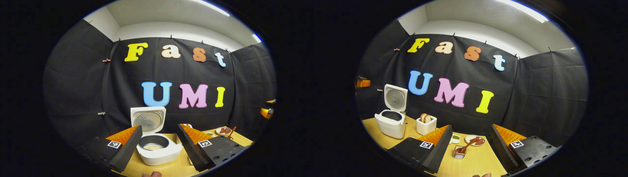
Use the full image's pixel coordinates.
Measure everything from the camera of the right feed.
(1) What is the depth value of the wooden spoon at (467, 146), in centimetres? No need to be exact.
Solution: Approximately 40 centimetres
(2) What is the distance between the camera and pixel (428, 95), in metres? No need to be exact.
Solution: Approximately 0.83 metres
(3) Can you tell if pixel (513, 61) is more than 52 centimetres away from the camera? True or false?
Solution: True
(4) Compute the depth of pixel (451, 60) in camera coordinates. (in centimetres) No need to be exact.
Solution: Approximately 89 centimetres
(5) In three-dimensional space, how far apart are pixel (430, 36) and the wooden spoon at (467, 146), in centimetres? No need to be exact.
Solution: Approximately 155 centimetres
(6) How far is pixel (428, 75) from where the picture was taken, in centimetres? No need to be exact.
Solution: Approximately 83 centimetres
